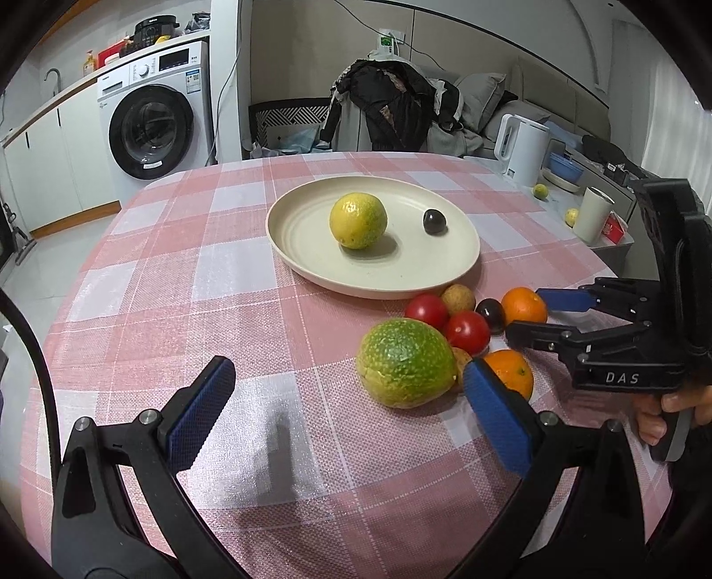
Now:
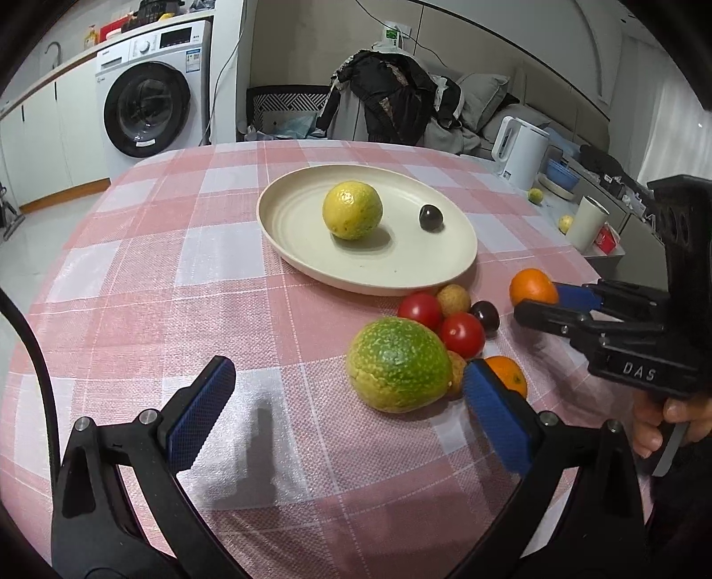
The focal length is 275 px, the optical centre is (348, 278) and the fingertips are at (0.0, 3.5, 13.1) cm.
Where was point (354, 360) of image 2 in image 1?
[363, 360]
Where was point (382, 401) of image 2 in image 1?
[390, 396]
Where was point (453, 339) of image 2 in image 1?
[458, 336]
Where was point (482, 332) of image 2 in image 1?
[487, 329]
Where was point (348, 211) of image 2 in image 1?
[354, 223]
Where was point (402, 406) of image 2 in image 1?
[410, 401]
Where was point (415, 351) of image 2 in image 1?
[419, 348]
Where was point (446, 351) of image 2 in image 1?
[450, 348]
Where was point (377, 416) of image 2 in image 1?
[388, 413]
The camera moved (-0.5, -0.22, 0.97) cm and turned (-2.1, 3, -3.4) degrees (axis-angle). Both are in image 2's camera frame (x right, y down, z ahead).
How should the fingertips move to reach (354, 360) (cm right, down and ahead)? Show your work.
In image 1: (363, 360)
Lens distortion: small
Without the rotation = (363, 360) rotated by (2.1, -3, 3.4) degrees = (344, 349)
Shift in y = 349 - 360 = -11 px
Pixels from centre = 349 - 278 = 71 px
Depth = (focal length × move down - pixels from centre × move ahead) / shift = (275 × (-0.22) - 71 × 0.97) / (-11) = (-60.5 - 68.87) / (-11) = -129.37 / (-11) = 11.8 cm
Right of the camera = (x - centre x) × depth / focal length = (354 - 348) × 11.8 / 275 = 0.3 cm
Down from the camera = (y - centre y) × depth / focal length = (360 - 278) × 11.8 / 275 = 3.5 cm
Offset = (right, down, depth) - fingertips = (0.3, 3.5, 11.8) - (0.0, 3.5, 13.1) = (0.3, 0.0, -1.3) cm
Is that point where the fingertips would close? yes
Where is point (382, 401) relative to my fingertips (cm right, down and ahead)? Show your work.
In image 1: (390, 396)
Lens distortion: too large to triangulate
Estimated depth ≈ 11.2 cm
Right of the camera ≈ 1.5 cm
Down from the camera ≈ 5.4 cm
Offset = (right, down, depth) - fingertips = (1.5, 5.4, 11.2) - (0.0, 3.5, 13.1) = (1.5, 1.9, -1.9) cm
Is that point where the fingertips would close? maybe
